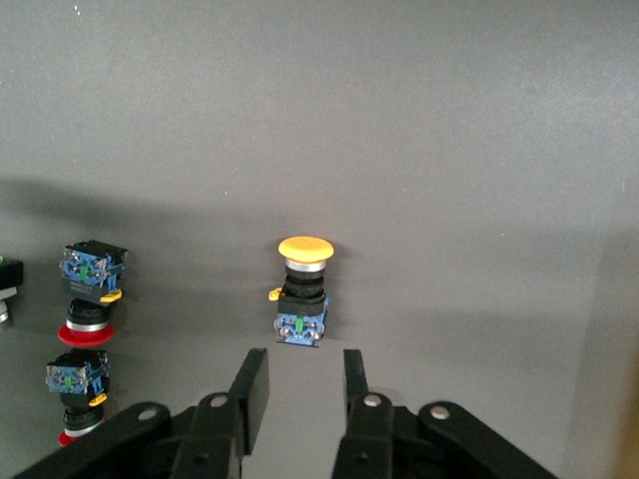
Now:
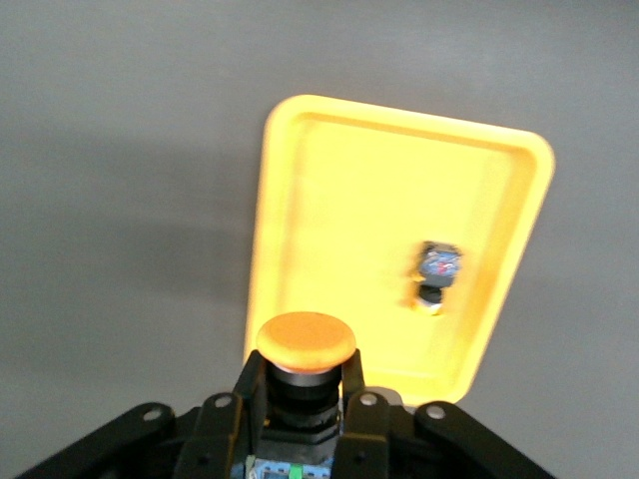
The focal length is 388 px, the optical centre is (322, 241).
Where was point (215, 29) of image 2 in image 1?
[621, 132]
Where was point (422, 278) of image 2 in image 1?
out of view
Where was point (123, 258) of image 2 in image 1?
hidden
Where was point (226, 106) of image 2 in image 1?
[622, 229]
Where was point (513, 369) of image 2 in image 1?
out of view
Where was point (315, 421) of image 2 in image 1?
moved
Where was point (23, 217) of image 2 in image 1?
[313, 386]
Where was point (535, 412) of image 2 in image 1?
out of view
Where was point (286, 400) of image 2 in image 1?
moved
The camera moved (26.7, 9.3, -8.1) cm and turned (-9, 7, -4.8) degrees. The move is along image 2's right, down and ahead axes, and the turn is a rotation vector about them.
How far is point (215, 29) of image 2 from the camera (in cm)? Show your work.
Match in image 1: (621, 132)
Lens distortion: small
Without the rotation = (621, 132) rotated by (9, -7, 4.8) degrees = (574, 98)
Disparity in x = 574 − 215 = 359 px
Pixels from centre = 574 − 322 = 252 px
Depth = (focal length × move right − pixels from centre × move ahead) / disparity = (388 × 26.7 − 252 × (-8.1)) / 359 = (10359.6 − (-2041.2)) / 359 = 12400.8 / 359 = 34.5 cm
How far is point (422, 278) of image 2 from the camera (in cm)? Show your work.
Match in image 1: out of view, so can't triangulate
Estimated depth ≈ 40.2 cm
